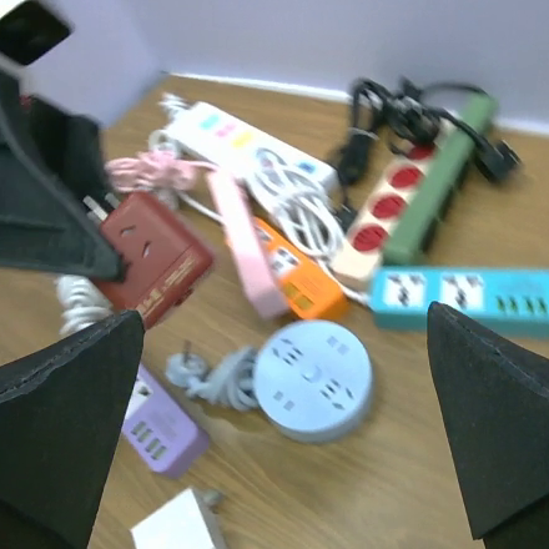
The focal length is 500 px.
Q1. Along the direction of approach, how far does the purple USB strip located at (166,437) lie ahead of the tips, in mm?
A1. About 63mm, forward only.

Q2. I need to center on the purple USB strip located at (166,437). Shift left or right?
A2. Left, that's it.

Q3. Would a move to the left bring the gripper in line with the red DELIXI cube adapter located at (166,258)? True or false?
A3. True

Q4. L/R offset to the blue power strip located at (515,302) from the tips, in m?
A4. It comes to 0.178m to the right.

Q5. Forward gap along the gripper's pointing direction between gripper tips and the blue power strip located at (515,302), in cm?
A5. Still 14.1cm.

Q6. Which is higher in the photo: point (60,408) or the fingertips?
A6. The fingertips are higher in the photo.

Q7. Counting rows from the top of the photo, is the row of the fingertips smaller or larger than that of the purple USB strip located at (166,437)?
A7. The row number is smaller for the fingertips.

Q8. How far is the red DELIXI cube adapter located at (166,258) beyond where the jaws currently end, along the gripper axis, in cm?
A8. Around 8.4cm forward.

